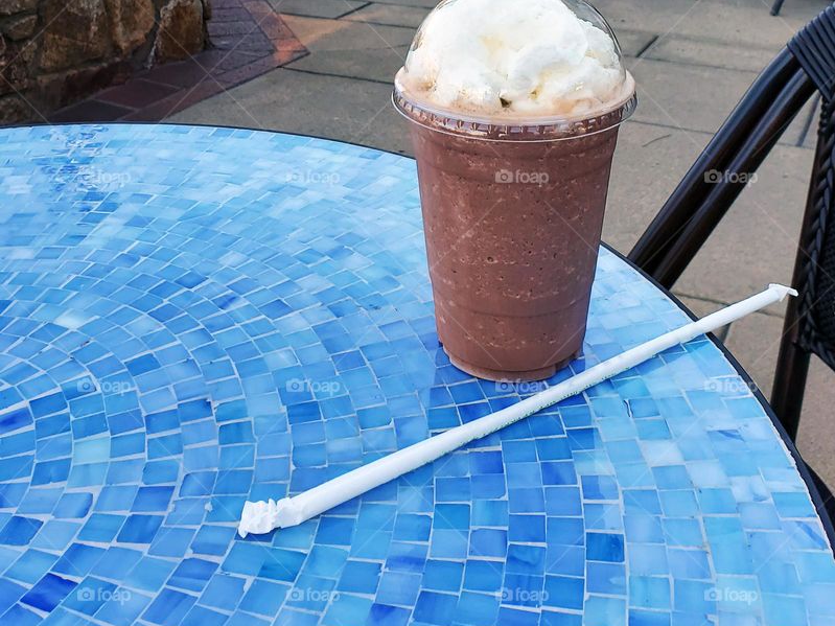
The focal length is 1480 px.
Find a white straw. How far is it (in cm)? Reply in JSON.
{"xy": [480, 426], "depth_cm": 59.4}
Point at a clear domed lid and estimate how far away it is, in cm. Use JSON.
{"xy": [515, 54], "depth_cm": 59.0}
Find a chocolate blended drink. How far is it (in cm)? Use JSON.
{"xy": [513, 166], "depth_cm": 59.2}
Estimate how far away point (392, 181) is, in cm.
71.9
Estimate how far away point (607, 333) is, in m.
0.641
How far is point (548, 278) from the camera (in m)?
0.607
